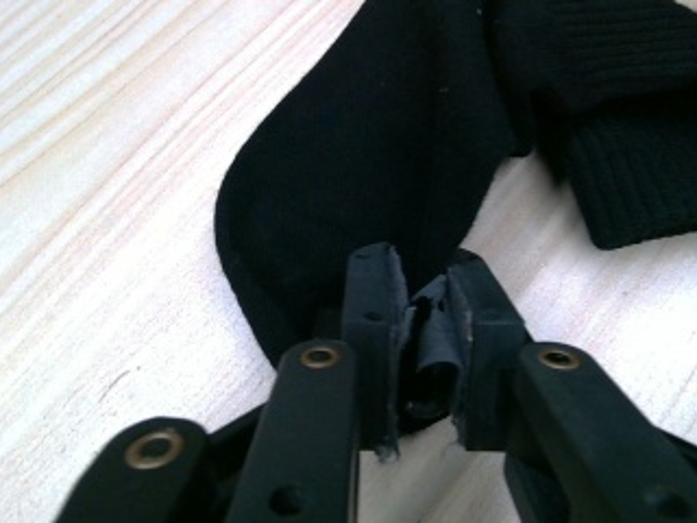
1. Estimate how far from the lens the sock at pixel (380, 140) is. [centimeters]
11.5 cm.
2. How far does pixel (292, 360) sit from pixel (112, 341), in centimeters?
7.3 cm.
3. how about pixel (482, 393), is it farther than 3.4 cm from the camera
Yes.
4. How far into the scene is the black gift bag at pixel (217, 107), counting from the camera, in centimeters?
Not visible.
